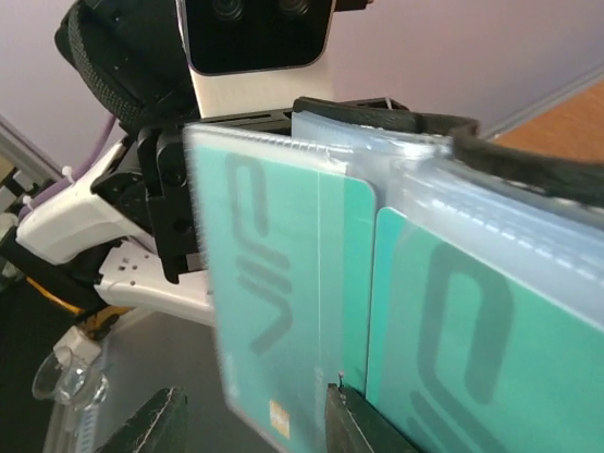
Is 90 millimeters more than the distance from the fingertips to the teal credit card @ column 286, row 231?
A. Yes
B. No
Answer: A
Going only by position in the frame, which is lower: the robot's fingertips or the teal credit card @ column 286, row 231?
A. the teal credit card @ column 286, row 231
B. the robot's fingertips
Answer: B
